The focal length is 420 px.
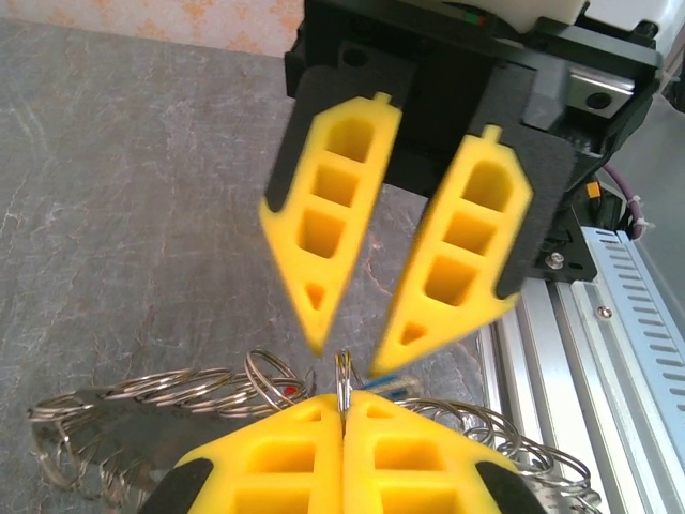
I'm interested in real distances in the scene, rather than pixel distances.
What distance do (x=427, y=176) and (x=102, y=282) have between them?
0.24 m

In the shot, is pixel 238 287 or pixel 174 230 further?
pixel 174 230

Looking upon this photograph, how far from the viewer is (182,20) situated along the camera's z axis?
62.4cm

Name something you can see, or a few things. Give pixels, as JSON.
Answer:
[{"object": "coiled keyring", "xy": [161, 391]}]

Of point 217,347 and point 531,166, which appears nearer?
point 531,166

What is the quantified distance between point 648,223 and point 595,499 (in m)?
0.27

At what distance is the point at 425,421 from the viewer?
0.08m

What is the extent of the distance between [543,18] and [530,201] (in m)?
0.05

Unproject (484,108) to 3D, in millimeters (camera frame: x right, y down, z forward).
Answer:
(35, -36, 100)

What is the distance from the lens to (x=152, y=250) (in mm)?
314

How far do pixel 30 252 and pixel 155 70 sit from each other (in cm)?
31.0

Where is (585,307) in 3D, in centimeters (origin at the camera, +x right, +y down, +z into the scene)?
(18.6, 3.7, 31.2)

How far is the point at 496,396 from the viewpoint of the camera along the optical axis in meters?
0.26

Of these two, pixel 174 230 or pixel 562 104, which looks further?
pixel 174 230

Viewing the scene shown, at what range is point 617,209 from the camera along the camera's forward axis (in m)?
0.40

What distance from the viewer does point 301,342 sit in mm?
272

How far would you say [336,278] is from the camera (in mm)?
100

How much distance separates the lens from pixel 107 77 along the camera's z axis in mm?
489
